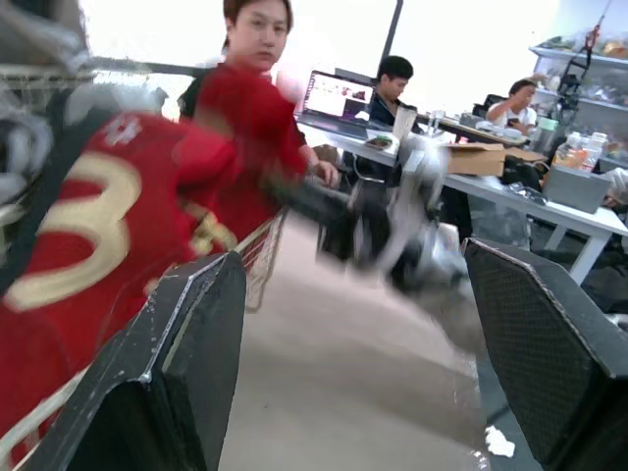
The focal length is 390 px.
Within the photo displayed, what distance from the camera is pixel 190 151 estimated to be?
0.550ft

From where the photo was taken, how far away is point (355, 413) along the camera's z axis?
284 mm

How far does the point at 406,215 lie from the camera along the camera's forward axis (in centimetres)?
26.3

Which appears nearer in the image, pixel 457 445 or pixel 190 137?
pixel 190 137

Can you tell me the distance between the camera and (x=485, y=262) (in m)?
0.089

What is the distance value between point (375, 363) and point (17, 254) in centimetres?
27.6

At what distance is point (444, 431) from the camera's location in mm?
288

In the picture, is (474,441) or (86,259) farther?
(474,441)

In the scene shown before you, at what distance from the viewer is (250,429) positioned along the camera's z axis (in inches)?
9.95

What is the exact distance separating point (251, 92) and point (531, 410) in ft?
0.679

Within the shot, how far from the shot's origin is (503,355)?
0.083m

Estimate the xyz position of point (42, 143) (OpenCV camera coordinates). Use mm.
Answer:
(-115, -38, 161)

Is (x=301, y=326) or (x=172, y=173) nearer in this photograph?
(x=172, y=173)

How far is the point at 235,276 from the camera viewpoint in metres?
0.090

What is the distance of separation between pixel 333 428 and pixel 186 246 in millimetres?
180

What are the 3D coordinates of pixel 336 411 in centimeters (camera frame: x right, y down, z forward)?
(1.5, 13.1, 28.2)

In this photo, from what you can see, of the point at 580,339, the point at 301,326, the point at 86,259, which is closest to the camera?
the point at 580,339

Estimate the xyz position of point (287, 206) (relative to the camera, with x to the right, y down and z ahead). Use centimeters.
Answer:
(-2.0, -1.9, 26.7)

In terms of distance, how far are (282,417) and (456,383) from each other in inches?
6.48

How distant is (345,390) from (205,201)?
0.653 ft

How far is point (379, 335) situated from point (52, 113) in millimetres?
314

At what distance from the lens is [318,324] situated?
37.2 cm

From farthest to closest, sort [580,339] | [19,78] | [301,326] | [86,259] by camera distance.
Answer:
[301,326] → [19,78] → [86,259] → [580,339]
